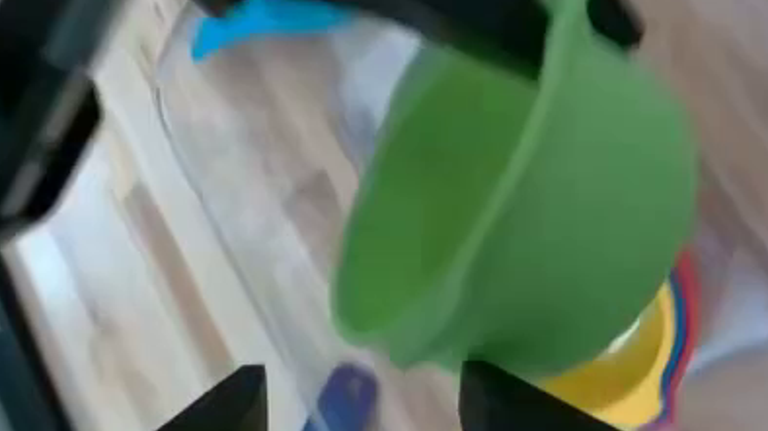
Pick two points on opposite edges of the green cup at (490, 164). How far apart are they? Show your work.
True size ≈ 6.7 cm
Edge pixels: (385, 125), (686, 238)
Size in the image = √((686 - 385)² + (238 - 125)²) = 322 px
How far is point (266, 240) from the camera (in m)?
0.389
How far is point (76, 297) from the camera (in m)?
0.530
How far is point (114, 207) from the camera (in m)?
0.478
